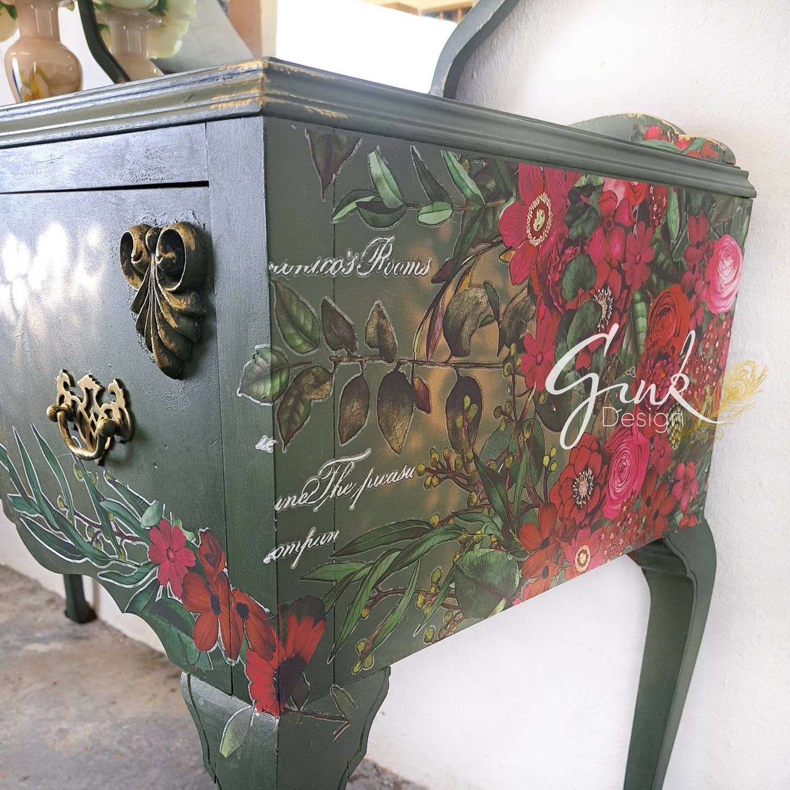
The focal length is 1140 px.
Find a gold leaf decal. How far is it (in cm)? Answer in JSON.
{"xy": [167, 290], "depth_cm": 75.3}
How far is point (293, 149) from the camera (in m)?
0.709
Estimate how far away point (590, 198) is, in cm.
91.5
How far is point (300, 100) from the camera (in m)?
0.702
